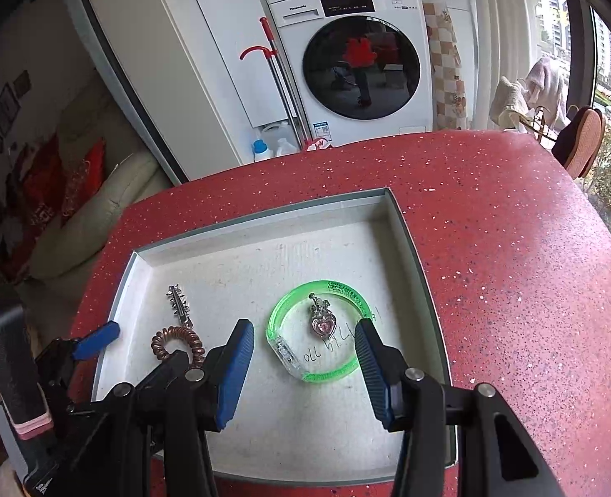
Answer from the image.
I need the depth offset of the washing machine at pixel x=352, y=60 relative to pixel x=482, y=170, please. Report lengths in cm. 58.2 centimeters
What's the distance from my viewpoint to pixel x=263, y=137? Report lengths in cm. 116.4 centimeters
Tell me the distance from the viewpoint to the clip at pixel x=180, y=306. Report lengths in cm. 22.5 centimeters
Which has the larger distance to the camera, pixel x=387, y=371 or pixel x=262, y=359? Pixel x=262, y=359
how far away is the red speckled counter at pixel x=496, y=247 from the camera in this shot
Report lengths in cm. 18.4 centimeters
